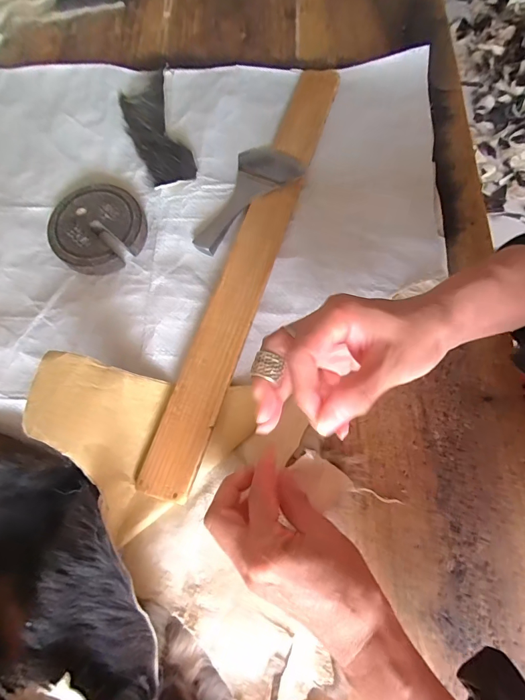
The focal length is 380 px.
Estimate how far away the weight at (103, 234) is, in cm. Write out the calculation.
Opposite edges: (47, 229), (147, 229)
Physical size across the line of sight: about 10.7 cm
Size in the image = 147 - 47 = 100 px
Distance = focal length * physical size / size in the image = 380 * 10.7 / 100 = 40.7 cm
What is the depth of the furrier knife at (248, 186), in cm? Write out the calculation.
Opposite edges: (193, 244), (294, 156)
Physical size across the line of sight: about 14.4 cm
Size in the image = sqrt((294 - 193)^2 + (244 - 156)^2) = 134 px
Distance = focal length * physical size / size in the image = 380 * 14.4 / 134 = 40.8 cm
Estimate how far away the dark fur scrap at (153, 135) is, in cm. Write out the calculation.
Opposite edges: (152, 74), (189, 180)
Physical size across the line of sight: about 12.9 cm
Size in the image = sqrt((189 - 152)^2 + (180 - 74)^2) = 112 px
Distance = focal length * physical size / size in the image = 380 * 12.9 / 112 = 43.8 cm
